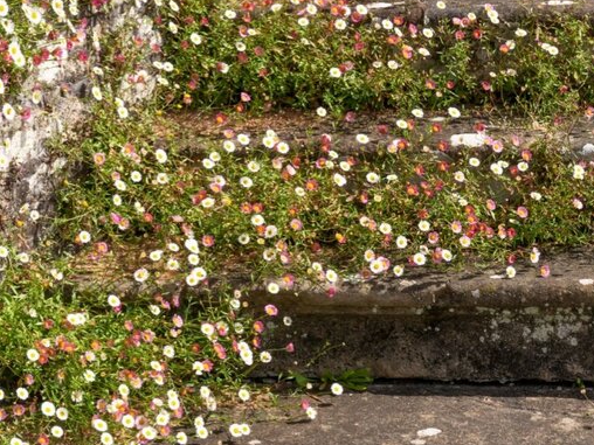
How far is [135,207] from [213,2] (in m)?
0.89

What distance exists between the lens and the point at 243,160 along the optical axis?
3.71 metres

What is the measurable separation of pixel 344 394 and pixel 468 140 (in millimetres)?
856

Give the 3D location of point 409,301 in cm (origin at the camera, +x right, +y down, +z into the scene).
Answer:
(31, 22, 326)

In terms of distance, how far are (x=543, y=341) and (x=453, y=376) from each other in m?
0.27

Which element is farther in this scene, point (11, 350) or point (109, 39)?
point (109, 39)

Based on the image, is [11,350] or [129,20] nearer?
[11,350]

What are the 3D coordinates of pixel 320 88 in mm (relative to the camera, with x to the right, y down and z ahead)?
(79, -440, 3959)

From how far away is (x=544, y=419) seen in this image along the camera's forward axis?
3.10 metres

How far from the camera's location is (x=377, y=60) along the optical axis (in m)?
3.92

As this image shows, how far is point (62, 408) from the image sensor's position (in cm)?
312

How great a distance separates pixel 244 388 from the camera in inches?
129

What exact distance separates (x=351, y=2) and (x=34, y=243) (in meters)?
1.38

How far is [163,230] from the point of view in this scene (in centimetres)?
356

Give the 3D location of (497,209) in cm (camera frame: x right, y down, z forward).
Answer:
(59, -4, 354)

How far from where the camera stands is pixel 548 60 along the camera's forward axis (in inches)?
150

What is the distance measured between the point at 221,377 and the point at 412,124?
3.26 feet

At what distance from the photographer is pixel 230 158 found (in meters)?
3.67

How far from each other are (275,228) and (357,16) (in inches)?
35.5

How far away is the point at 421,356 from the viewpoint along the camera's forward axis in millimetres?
3360
